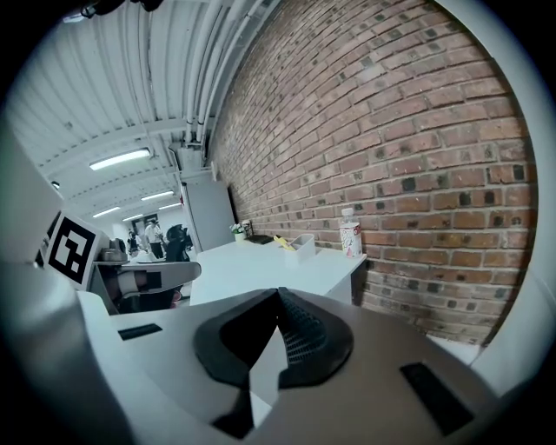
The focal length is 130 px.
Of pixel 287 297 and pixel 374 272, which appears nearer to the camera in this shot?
pixel 287 297

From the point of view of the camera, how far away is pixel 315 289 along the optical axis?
326 mm

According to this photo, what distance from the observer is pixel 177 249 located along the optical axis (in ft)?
4.765

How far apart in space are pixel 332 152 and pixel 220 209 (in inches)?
56.16

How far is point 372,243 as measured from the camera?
0.439 meters

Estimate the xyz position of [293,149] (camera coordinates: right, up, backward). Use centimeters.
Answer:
(7.9, 39.8, -63.8)

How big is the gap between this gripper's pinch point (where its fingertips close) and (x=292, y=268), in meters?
0.399

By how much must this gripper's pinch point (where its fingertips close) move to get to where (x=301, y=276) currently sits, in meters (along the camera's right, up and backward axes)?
(0.085, -0.118, -0.305)

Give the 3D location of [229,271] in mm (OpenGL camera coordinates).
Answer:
(-231, -222, -585)

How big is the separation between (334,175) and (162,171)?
4460 mm

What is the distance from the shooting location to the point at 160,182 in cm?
308.5

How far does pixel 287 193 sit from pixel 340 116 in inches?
19.05

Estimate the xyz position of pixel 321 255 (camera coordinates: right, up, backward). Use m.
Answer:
(0.186, -0.129, -0.536)

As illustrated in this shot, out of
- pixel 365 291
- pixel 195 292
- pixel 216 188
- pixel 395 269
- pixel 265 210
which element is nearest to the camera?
pixel 395 269

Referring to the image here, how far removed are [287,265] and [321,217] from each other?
0.281 m

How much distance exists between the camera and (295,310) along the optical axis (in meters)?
0.077

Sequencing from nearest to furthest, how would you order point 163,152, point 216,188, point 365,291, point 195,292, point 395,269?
1. point 395,269
2. point 195,292
3. point 365,291
4. point 216,188
5. point 163,152

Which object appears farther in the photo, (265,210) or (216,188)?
(216,188)

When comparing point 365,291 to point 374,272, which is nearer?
point 374,272

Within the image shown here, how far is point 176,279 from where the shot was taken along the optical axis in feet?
0.415

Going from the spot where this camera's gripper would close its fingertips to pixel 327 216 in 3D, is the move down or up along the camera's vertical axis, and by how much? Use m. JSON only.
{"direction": "up", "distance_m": 0.091}

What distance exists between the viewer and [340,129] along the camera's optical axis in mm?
414

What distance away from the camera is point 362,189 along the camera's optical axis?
42.3 cm

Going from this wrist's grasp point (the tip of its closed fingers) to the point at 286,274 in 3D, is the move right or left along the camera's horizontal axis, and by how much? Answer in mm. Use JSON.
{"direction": "right", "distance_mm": 36}

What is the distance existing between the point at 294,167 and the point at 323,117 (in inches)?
11.27

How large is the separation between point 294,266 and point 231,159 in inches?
56.98

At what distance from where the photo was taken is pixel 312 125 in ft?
1.639
